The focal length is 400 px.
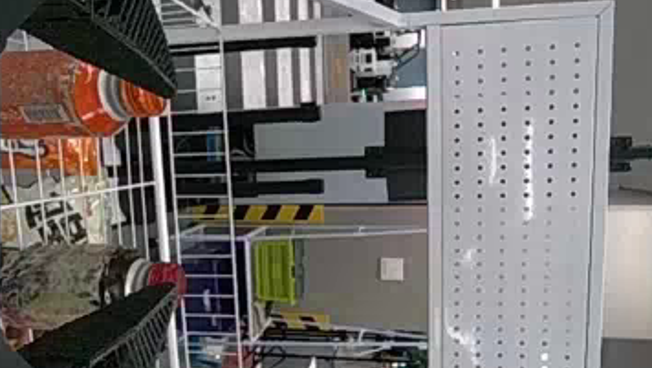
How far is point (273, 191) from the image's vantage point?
1734mm

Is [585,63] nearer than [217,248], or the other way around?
[585,63]

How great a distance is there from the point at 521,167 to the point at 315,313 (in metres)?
1.996

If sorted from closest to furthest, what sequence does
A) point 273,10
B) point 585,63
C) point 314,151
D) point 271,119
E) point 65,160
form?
point 585,63, point 65,160, point 271,119, point 273,10, point 314,151

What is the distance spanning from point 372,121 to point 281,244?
2.643ft

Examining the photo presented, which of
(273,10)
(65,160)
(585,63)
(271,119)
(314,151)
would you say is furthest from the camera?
(314,151)

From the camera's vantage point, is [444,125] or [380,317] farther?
[380,317]

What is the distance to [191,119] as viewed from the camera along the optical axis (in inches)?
70.03

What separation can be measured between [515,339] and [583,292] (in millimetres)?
93

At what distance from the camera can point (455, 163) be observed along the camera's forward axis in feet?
1.468

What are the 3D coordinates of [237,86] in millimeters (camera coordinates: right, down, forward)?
(-396, -434, 1783)

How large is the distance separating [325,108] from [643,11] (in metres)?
1.945

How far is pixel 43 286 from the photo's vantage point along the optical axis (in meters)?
0.301

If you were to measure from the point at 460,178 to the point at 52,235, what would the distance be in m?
0.502

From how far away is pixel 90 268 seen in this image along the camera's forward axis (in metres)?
0.302

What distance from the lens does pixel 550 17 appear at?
41.5 centimetres

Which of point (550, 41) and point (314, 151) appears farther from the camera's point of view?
point (314, 151)

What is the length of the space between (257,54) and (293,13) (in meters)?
0.482

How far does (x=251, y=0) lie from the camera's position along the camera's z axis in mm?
1900

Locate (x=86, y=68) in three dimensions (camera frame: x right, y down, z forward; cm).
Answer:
(-17.1, -8.3, 28.4)

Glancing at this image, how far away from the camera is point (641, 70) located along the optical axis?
2.242m

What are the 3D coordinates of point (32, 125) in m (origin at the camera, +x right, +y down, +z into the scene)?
(-0.215, -0.043, 0.291)

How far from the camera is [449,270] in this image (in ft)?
1.513
